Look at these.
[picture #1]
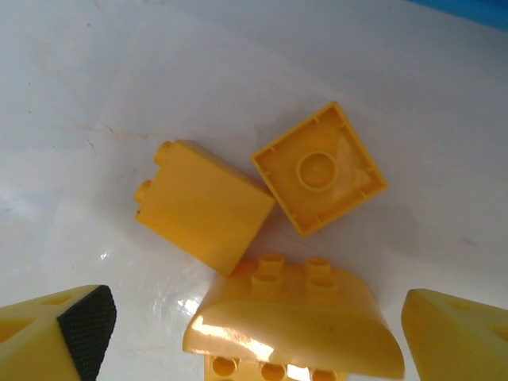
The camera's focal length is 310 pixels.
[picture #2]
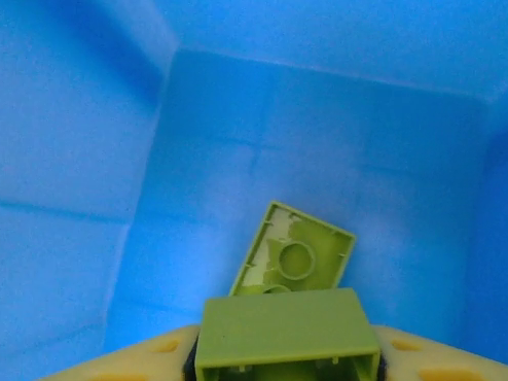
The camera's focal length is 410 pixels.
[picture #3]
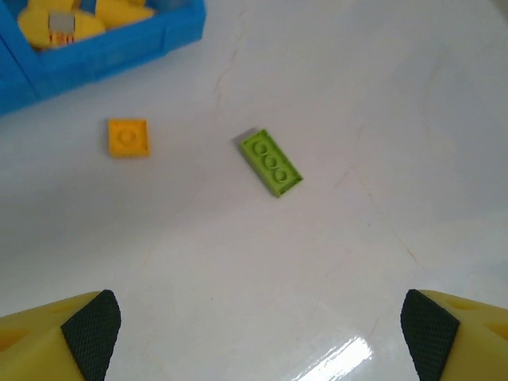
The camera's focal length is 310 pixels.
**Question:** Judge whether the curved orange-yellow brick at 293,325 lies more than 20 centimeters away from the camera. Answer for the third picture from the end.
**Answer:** no

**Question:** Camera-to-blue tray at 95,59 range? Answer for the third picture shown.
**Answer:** 23.7 centimeters

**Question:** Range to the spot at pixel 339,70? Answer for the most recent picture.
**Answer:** 37.9 centimeters

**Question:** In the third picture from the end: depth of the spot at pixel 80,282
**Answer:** 13.0 centimeters

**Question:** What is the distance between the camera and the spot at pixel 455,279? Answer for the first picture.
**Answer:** 11.0 centimeters

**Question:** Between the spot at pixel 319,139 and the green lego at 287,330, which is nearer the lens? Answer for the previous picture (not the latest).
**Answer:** the green lego at 287,330

